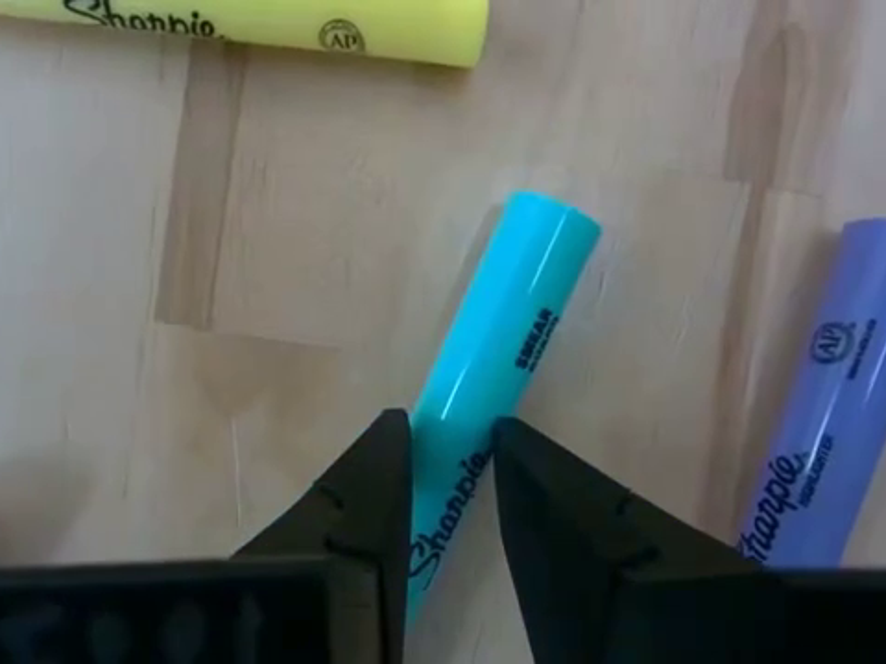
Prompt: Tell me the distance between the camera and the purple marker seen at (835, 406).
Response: It's 101 millimetres away.

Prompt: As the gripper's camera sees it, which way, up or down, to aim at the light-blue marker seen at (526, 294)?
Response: That's a move up.

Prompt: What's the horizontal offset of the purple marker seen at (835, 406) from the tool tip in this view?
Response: 63 millimetres right, approximately.

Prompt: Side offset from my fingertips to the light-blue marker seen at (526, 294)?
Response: Estimate: 9 millimetres right.

